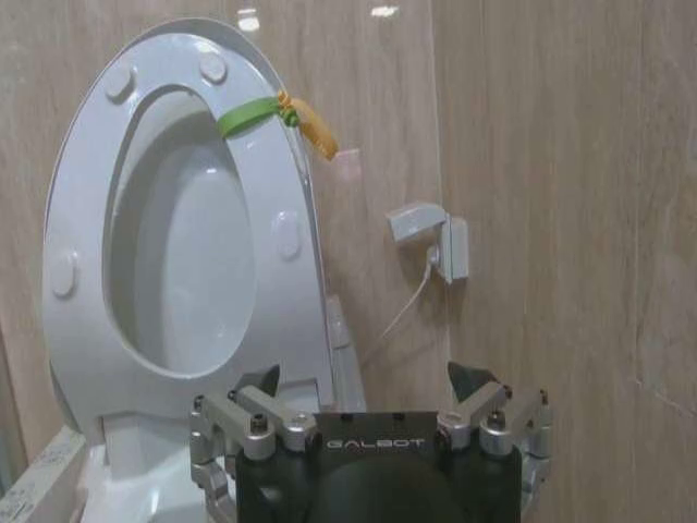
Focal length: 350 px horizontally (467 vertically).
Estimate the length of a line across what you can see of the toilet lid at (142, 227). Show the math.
Actual size: about 36.5 cm
Edges: (45, 240), (311, 205)
Size in the image = sqrt((311 - 45)^2 + (240 - 205)^2) = 268 px
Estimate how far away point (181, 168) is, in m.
0.571
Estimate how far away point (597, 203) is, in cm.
37.8
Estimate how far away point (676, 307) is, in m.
0.297
